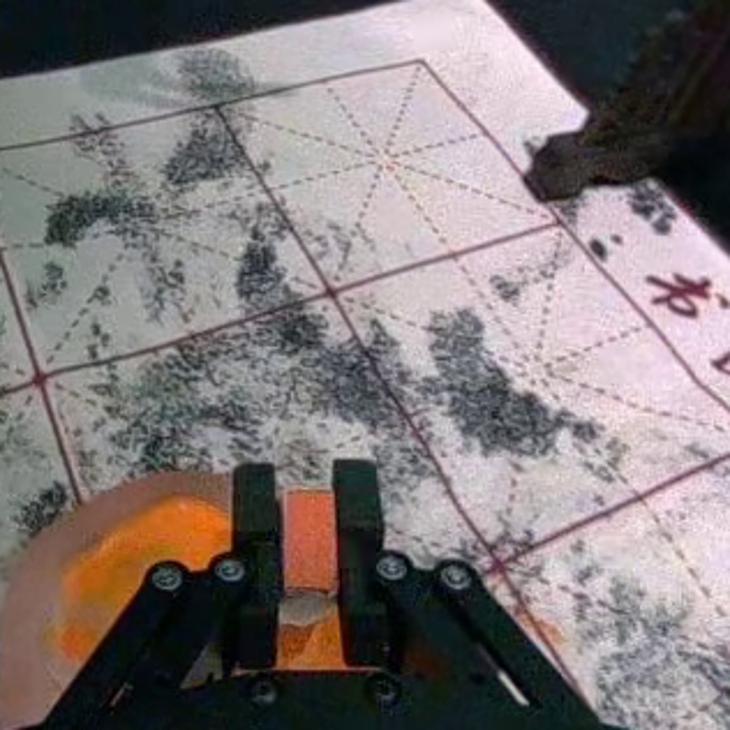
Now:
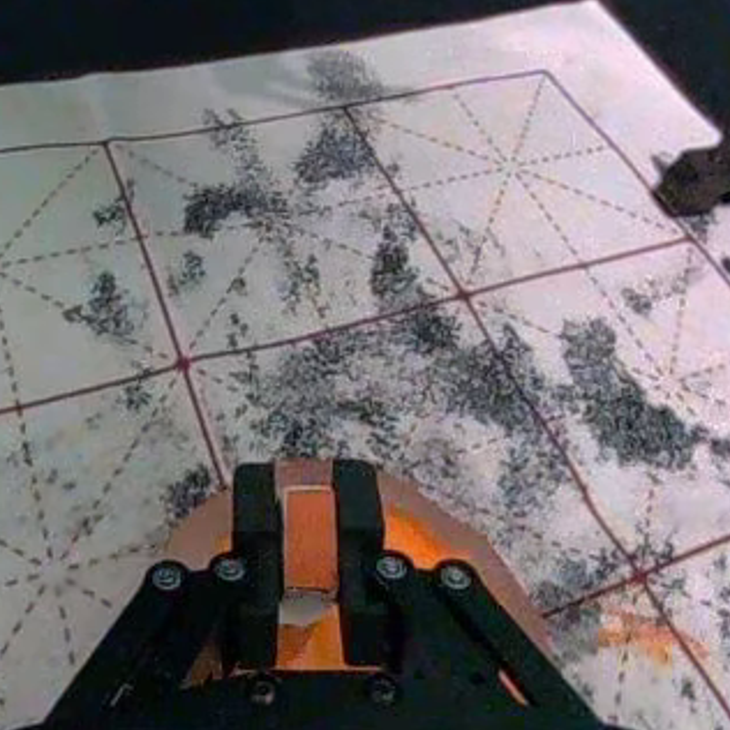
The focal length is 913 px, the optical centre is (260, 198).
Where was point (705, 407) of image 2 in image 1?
[569, 391]
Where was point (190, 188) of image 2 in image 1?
[54, 197]
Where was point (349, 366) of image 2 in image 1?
[213, 371]
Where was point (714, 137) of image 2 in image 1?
[580, 120]
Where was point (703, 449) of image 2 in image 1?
[566, 433]
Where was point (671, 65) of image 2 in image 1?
[545, 50]
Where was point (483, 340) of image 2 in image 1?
[350, 337]
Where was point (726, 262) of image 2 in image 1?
[594, 244]
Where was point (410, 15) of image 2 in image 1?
[285, 9]
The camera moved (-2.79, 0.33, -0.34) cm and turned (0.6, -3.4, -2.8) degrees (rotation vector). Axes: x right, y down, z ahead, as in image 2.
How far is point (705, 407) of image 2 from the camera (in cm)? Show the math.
Match in image 1: (569, 391)
Lens distortion: small
Without the rotation = (569, 391) rotated by (-0.6, 3.4, 2.8) degrees = (621, 422)
Disparity in x = 621 − 705 = -84 px
Pixels from centre = 621 − 260 = 361 px
Depth = (focal length × move right − pixels from centre × move ahead) ÷ disparity = (913 × (-2.79) − 361 × (-0.34)) ÷ (-84) = (-2547.27 − (-122.74)) ÷ (-84) = -2424.53 ÷ (-84) = 28.9 cm
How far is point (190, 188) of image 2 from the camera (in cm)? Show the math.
Match in image 1: (54, 197)
Lens distortion: small
Without the rotation = (54, 197) rotated by (-0.6, 3.4, 2.8) degrees = (110, 198)
Disparity in x = 110 − 190 = -80 px
Pixels from centre = 110 − 260 = -150 px
Depth = (focal length × move right − pixels from centre × move ahead) ÷ disparity = (913 × (-2.79) − (-150) × (-0.34)) ÷ (-80) = (-2547.27 − 51) ÷ (-80) = -2598.27 ÷ (-80) = 32.5 cm
